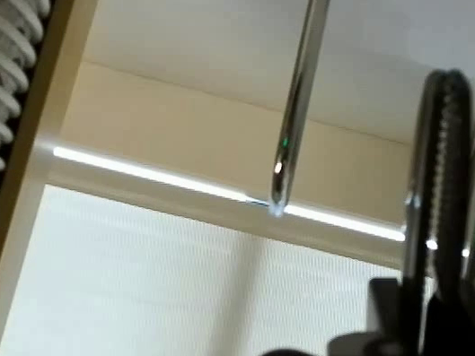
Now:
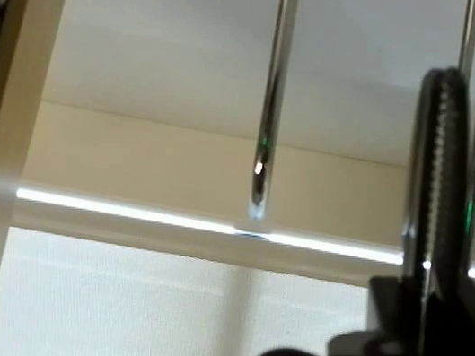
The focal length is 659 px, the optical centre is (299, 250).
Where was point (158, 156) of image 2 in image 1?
[176, 118]
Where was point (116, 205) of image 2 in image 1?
[131, 164]
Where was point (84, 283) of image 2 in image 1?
[95, 239]
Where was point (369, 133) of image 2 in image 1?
[389, 111]
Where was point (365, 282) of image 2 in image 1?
[372, 257]
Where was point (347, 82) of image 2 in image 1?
[372, 61]
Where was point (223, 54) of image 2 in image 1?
[250, 24]
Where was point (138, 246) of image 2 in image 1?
[151, 205]
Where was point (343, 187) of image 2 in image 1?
[358, 162]
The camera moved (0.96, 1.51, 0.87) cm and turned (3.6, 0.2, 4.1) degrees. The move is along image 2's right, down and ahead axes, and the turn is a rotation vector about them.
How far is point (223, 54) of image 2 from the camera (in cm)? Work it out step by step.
Match in image 1: (250, 24)
Lens distortion: small
Without the rotation = (250, 24) rotated by (-3.6, -0.2, -4.1) degrees = (234, 73)
Parallax in y = 73 - 54 = 19 px
Pixels from centre = 73 - 250 = -177 px
Depth = (focal length * move down - pixels from centre * move ahead) / parallax = (659 * 1.51 - (-177) * 0.87) / 19 = (995.09 - (-153.99)) / 19 = 1149.08 / 19 = 60.5 cm
